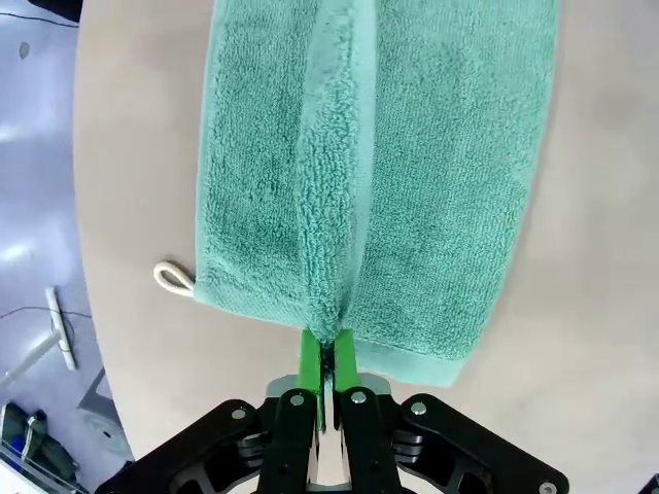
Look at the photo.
What's the length of the vector from point <61, 246> to point <391, 220>, in inches? Digits only.
Answer: 66.1
What's the length of the vector from point <50, 356> to point <175, 296>, in inches? Digits only.
Answer: 83.9
What's the length of the vector from point <578, 28> to point <456, 80>, in inches? Digits only.
Answer: 3.2
is the camera less than 10 inches away from point <391, 220>
Yes or no?
Answer: Yes.
Depth to point <456, 80>, please. (in inches) Digits only.
Answer: 6.5
depth from camera for point <517, 300>
(in inches) Digits only.
Answer: 8.0
Point <578, 28> and point <50, 356>: which is further from the camera?
Answer: point <50, 356>
What's the distance to point <61, 246> from the camera position, in inches? Digits only.
Answer: 53.3
